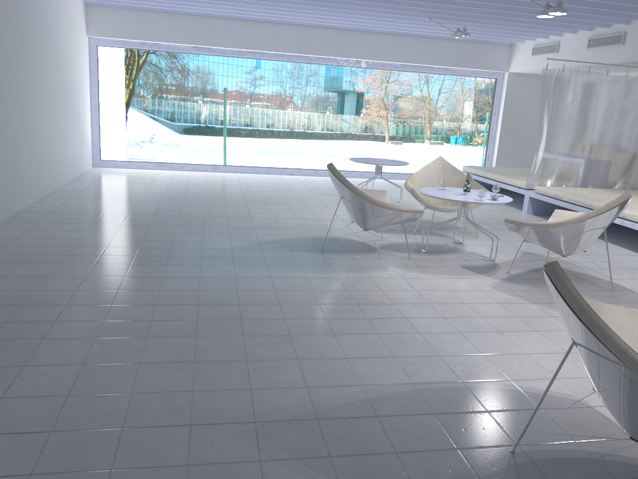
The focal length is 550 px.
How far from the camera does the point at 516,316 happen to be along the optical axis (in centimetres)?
354

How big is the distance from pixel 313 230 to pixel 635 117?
484 cm

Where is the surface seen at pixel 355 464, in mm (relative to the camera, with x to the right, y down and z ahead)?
(129, 800, 1962)

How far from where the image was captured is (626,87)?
23.5 ft

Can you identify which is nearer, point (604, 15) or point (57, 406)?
point (57, 406)

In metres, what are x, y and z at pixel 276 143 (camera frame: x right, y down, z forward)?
(-0.84, -1.92, 11.07)

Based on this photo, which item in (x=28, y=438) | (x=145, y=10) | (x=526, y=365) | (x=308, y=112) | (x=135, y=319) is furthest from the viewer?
(x=308, y=112)

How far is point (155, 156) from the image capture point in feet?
35.1

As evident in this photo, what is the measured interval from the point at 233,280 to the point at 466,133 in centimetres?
910

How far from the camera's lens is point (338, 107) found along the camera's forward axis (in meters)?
11.1

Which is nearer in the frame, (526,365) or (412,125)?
(526,365)

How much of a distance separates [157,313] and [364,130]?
345 inches

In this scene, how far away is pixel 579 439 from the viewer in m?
2.21

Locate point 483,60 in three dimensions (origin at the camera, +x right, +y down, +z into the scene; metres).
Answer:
(2.87, -3.11, 9.61)

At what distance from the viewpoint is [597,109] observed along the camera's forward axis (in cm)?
713

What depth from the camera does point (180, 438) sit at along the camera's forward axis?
6.71 feet

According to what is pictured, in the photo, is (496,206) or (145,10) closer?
(496,206)

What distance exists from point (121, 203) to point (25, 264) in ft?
7.98

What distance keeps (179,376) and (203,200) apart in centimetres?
446

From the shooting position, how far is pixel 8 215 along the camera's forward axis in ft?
17.2

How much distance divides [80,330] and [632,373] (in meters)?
2.51

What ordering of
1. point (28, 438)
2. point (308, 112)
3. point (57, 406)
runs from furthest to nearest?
point (308, 112) → point (57, 406) → point (28, 438)

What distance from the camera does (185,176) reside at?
862 cm
